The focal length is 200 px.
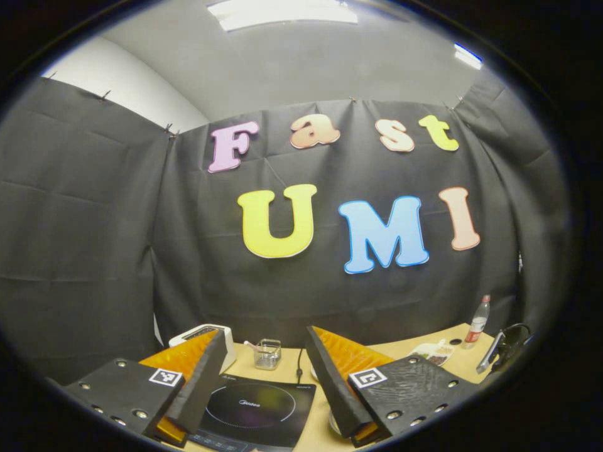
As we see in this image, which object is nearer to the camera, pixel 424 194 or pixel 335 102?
pixel 424 194

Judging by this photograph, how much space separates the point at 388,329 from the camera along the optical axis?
2.283 feet

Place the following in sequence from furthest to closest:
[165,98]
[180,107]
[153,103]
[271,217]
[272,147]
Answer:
[180,107]
[165,98]
[153,103]
[272,147]
[271,217]

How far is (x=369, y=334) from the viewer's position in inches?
27.78

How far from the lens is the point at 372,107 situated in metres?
0.964

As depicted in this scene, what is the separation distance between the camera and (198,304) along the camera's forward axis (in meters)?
0.795

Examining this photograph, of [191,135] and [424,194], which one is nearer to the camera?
[424,194]

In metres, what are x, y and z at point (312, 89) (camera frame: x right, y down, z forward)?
(0.223, -1.894, 1.934)

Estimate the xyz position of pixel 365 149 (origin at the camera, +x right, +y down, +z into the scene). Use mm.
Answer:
(321, -414, 879)

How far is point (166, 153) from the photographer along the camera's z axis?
1.079 m

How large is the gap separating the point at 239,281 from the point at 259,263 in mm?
130

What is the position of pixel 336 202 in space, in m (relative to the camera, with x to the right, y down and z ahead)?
(0.148, -0.111, 0.828)

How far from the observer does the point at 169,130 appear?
118.3 cm

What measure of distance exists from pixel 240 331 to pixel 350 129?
48.75 inches

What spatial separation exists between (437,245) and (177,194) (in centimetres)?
132.2

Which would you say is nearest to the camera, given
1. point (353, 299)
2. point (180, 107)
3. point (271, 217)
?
point (353, 299)

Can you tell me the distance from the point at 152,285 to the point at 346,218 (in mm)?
991

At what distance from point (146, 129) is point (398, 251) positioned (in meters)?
1.723

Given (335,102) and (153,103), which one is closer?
(335,102)

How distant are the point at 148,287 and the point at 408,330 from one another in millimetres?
1242

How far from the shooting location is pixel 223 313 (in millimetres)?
778

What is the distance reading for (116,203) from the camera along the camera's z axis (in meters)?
0.673

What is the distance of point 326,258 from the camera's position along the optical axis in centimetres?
78.6
